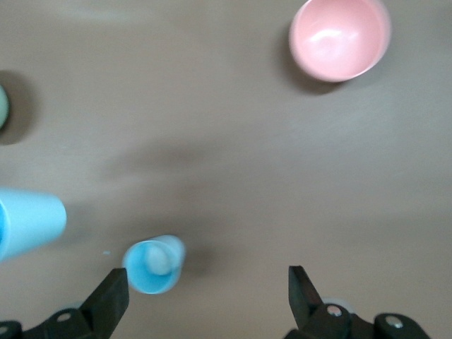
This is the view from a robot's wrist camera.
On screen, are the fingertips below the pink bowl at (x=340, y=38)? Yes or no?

Yes.

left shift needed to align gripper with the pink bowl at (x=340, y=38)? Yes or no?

No.

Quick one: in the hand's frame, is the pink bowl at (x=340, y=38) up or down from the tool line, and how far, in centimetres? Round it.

24 up

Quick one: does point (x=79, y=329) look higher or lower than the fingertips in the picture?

Lower.

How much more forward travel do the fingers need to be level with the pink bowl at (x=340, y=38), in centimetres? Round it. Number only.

30

